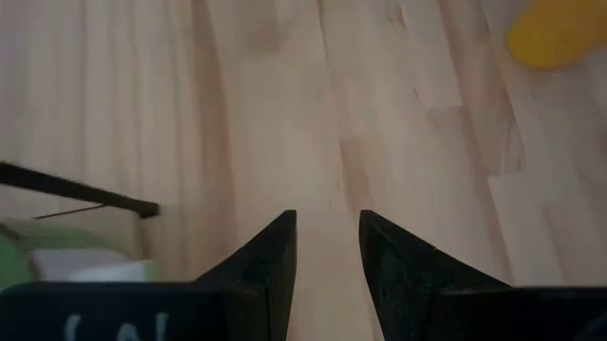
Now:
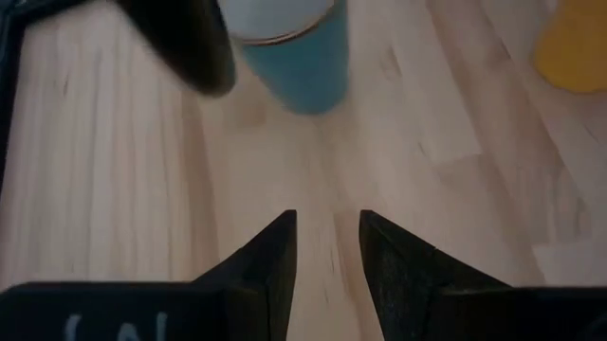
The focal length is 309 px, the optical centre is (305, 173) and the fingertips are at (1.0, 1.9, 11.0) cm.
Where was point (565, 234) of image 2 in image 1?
[511, 170]
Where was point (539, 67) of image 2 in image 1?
[509, 45]
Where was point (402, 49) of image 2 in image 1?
[408, 8]
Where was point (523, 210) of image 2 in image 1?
[485, 151]
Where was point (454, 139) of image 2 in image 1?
[442, 92]
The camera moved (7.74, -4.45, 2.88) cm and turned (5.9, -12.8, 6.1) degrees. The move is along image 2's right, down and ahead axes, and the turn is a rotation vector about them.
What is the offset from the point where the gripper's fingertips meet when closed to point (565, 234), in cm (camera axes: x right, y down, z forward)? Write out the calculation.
Match in image 1: (511, 170)
Lens distortion: small
Without the rotation = (511, 170) rotated by (-5.9, 12.8, -6.1) degrees = (630, 174)
Shift in x = 630 - 565 = 65 px
Pixels from centre = 630 - 305 = 325 px
Depth = (focal length · move right - pixels from centre · move ahead) / shift = (309 · 7.74 - 325 · 2.88) / 65 = (2391.66 - 936) / 65 = 1455.66 / 65 = 22.4 cm
Right of the camera ≈ 19.2 cm
Down from the camera ≈ 4.5 cm
From the fingertips = (right, down, depth) - fingertips = (19.2, 4.5, 22.4) - (1.0, 1.9, 11.0) = (18.2, 2.6, 11.4) cm
Between the fingers? no
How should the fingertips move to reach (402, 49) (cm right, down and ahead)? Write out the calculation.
Match in image 1: (408, 8)
Lens distortion: small
Without the rotation = (408, 8) rotated by (-5.9, 12.8, -6.1) degrees = (466, 19)
Shift in x = 466 - 402 = 64 px
Pixels from centre = 466 - 305 = 161 px
Depth = (focal length · move right - pixels from centre · move ahead) / shift = (309 · 7.74 - 161 · 2.88) / 64 = (2391.66 - 463.68) / 64 = 1927.98 / 64 = 30.1 cm
Right of the camera ≈ 9.6 cm
Down from the camera ≈ -12.3 cm
From the fingertips = (right, down, depth) - fingertips = (9.6, -12.3, 30.1) - (1.0, 1.9, 11.0) = (8.6, -14.2, 19.1) cm
Between the fingers? no
